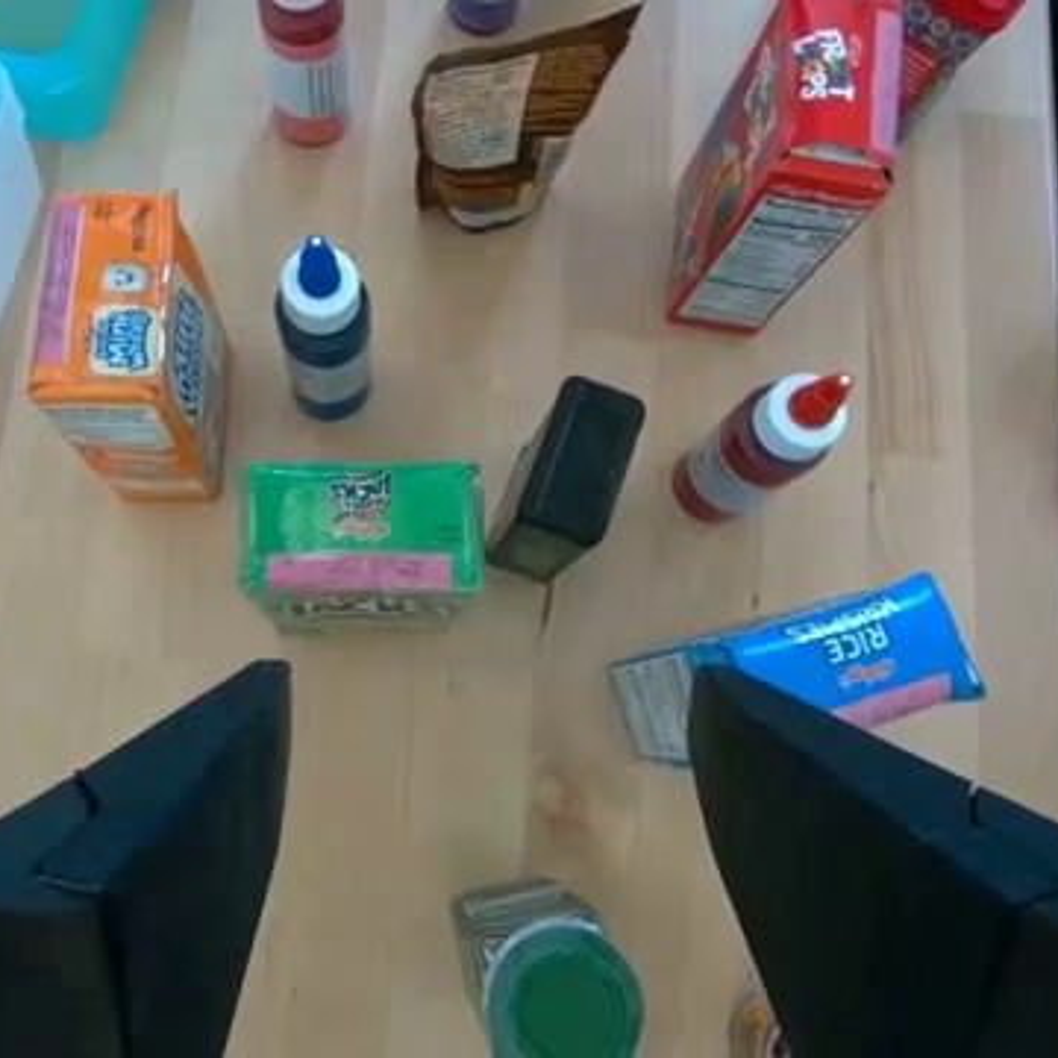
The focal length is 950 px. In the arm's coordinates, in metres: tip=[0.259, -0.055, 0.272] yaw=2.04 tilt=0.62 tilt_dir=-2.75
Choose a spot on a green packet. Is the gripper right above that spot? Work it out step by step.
Green packet: pixel (362, 530)
Where the gripper would land: (389, 770)
Error right in the image ≈ -0.014 m
Error up in the image ≈ 0.064 m
Image right, in the arm's axes = (cos(yaw), sin(yaw)) = (cos(2.04), sin(2.04)) = (-0.452, 0.892)
Image up, in the arm's axes = (-sin(yaw), cos(yaw)) = (-0.892, -0.452)
Move = error right × image right + error up × image up = -0.014 × (-0.452, 0.892) + 0.064 × (-0.892, -0.452) = (-0.051, -0.041) m
Target = tip + move = (0.259, -0.055) + (-0.051, -0.041) = (0.208, -0.096) m
Distance to move = √((-0.051)² + (-0.041)²) = 0.065 m
Lined up (within 0.02 m)? 0.065 ≥ 0.02, so no
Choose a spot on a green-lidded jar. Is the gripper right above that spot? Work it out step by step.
Green-lidded jar: pixel (551, 974)
Where the gripper would land: (389, 770)
Error right in the image ≈ 0.041 m
Error up in the image ≈ -0.059 m
Image right, in the arm's axes = (cos(yaw), sin(yaw)) = (cos(2.04), sin(2.04)) = (-0.452, 0.892)
Image up, in the arm's axes = (-sin(yaw), cos(yaw)) = (-0.892, -0.452)
Move = error right × image right + error up × image up = 0.041 × (-0.452, 0.892) + (-0.059) × (-0.892, -0.452) = (0.034, 0.063) m
Target = tip + move = (0.259, -0.055) + (0.034, 0.063) = (0.293, 0.008) m
Distance to move = √(0.034² + 0.063²) = 0.072 m
Lined up (within 0.02 m)? 0.072 ≥ 0.02, so no
